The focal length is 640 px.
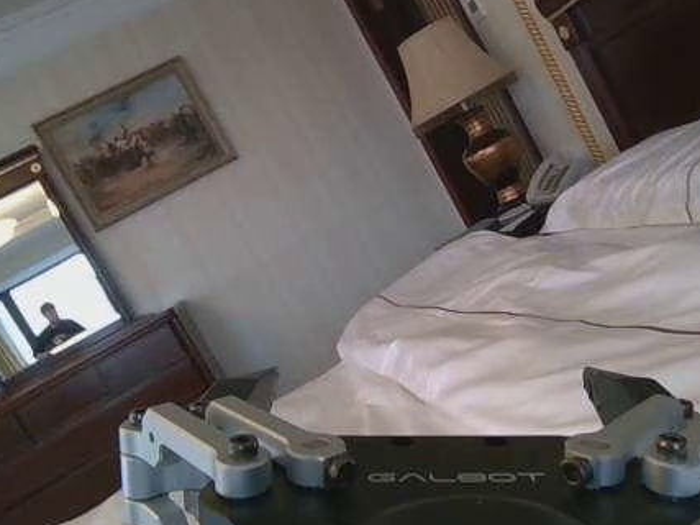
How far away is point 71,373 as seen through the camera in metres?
2.85

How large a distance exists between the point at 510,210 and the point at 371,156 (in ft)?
4.80

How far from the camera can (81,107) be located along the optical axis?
129.19 inches

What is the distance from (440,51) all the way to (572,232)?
3.169 feet

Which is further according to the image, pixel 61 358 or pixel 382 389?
pixel 61 358

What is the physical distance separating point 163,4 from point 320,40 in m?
0.83

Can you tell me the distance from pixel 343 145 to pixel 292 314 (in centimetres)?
96.0

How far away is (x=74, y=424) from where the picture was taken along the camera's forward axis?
2.86 meters

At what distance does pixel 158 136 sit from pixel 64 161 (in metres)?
0.46

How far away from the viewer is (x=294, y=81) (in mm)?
3480

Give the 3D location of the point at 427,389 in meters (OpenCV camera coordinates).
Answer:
(0.111, 0.180, 0.915)

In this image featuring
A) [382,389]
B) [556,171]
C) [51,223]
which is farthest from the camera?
[51,223]

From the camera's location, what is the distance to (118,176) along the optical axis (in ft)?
10.90

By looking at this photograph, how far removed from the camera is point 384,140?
357.2cm

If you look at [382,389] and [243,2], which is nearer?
[382,389]

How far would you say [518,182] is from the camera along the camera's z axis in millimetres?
2320

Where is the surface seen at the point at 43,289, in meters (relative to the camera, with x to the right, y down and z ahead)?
(-1.482, 0.128, 3.243)

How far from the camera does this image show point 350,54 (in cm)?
353.2

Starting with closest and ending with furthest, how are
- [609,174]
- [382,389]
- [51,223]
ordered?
[382,389], [609,174], [51,223]

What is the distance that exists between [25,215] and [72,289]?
1.378 ft

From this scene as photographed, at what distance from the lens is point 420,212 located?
11.837 feet

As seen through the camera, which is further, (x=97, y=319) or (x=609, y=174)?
(x=97, y=319)

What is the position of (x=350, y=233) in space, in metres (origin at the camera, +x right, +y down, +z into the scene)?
(0.006, -0.160, 3.542)
